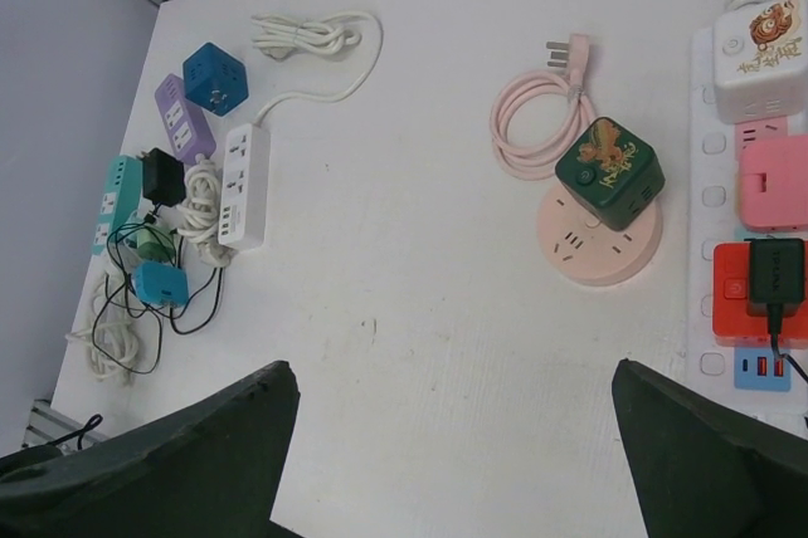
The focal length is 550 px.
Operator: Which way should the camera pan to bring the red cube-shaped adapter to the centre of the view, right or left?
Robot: right
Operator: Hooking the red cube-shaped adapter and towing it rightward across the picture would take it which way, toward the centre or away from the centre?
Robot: away from the centre
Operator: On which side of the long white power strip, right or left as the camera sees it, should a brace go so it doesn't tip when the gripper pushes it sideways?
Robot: right
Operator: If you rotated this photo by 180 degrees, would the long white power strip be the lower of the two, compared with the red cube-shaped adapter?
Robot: yes
